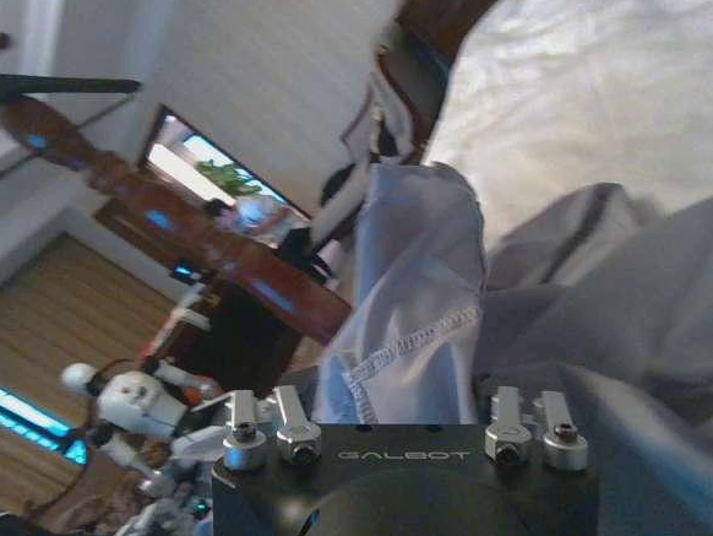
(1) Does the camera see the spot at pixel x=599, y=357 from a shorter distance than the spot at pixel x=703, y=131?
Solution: yep
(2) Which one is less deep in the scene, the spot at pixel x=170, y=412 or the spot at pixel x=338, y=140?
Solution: the spot at pixel x=170, y=412
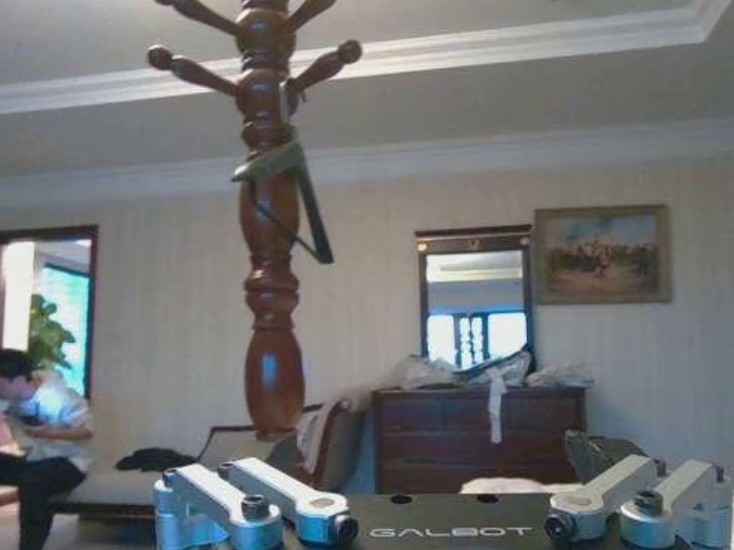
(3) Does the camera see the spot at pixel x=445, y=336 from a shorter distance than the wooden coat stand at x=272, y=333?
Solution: nope
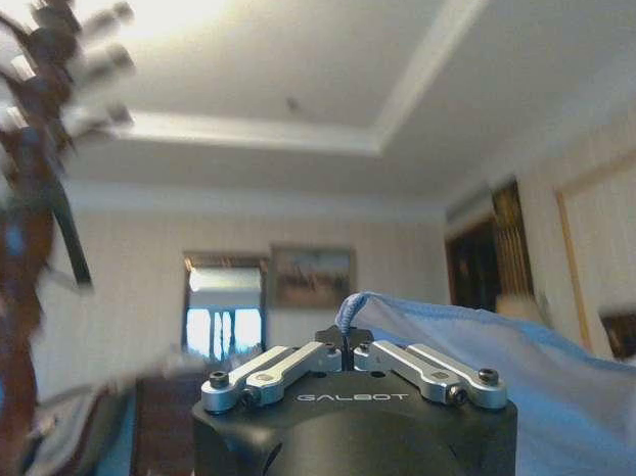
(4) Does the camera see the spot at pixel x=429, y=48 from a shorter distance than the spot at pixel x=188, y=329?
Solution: yep
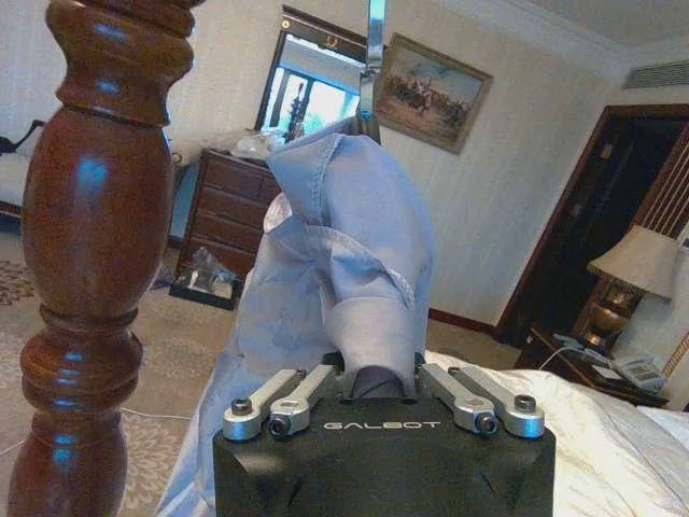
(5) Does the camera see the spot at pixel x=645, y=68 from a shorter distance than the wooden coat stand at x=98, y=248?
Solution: nope
